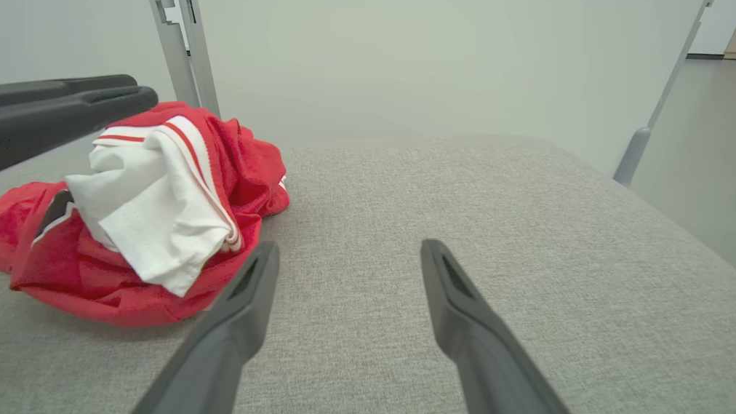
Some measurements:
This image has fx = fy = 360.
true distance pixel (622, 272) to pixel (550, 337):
9.6cm.
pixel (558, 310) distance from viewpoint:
23.5cm.
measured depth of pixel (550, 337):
21.7cm.
